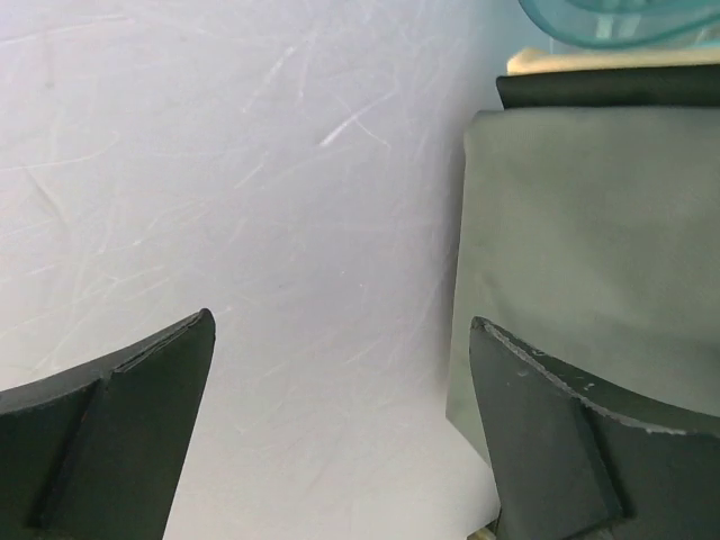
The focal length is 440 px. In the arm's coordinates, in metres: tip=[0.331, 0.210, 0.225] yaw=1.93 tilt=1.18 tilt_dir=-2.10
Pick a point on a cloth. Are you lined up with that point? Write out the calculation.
Cloth: pixel (686, 84)
Going straight down, the gripper lands at: (554, 299)
Offset right in the picture ≈ 0.050 m
Offset up in the picture ≈ 0.088 m
Picture right, in the arm's axes = (cos(yaw), sin(yaw)) = (cos(1.93), sin(1.93)) = (-0.352, 0.936)
Picture up, in the arm's axes = (-sin(yaw), cos(yaw)) = (-0.936, -0.352)
Move = offset right × picture right + offset up × picture up = 0.050 × (-0.352, 0.936) + 0.088 × (-0.936, -0.352) = (-0.100, 0.016) m
Goal = tip + move = (0.331, 0.210) + (-0.100, 0.016) = (0.231, 0.226) m
Distance to move = √((-0.100)² + 0.016²) = 0.101 m
Lined up (within 0.02 m)? 0.101 ≥ 0.02, so no
